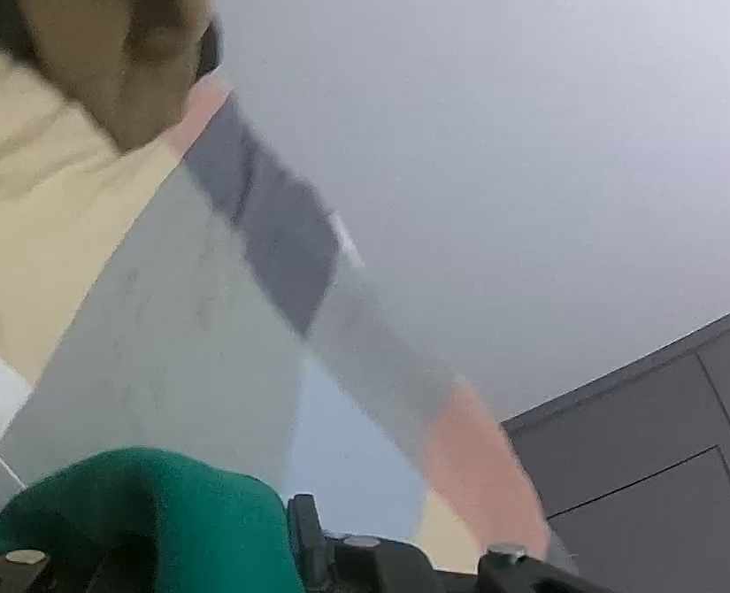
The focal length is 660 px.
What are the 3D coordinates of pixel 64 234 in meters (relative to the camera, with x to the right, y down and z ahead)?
(-0.159, -0.036, 0.330)

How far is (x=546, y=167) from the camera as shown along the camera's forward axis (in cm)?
162.9

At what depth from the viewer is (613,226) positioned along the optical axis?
1.714m

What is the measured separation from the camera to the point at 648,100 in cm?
150.9

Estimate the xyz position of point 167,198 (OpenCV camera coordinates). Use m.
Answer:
(-0.130, -0.067, 0.429)

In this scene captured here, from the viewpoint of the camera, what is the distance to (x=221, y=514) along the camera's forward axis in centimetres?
9.2

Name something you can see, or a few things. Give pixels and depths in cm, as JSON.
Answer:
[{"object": "green garment", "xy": [197, 544], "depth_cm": 8.7}]

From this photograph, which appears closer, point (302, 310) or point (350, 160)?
point (302, 310)

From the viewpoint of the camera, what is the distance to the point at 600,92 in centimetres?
150.5

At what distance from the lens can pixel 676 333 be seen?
1.901 meters

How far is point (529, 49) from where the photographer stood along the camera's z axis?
145.0 cm

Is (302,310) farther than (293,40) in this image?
No

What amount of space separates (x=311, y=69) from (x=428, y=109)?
289 millimetres

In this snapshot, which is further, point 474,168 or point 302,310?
point 474,168

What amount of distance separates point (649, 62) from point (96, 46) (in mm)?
1446

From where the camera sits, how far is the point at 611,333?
1.911 metres

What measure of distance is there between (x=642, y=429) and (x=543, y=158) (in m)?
0.805

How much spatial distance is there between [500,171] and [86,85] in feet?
4.510
